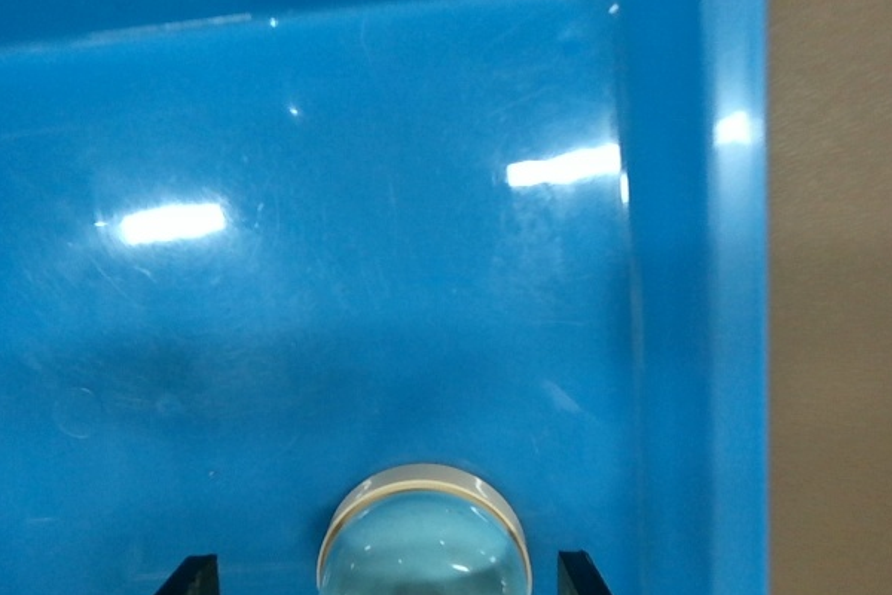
Q: quick check: the blue tray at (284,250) left or right of the tool tip
Use a full sentence.
A: To line up with the blue tray, the gripper must shift left.
Q: Please estimate how far the blue tray lies ahead of the gripper tips along its pointing axis. Give it in centimetres. Use a full sentence.
A: The forward distance from the fingertips along the gripper's axis to the blue tray is 1.4 cm.
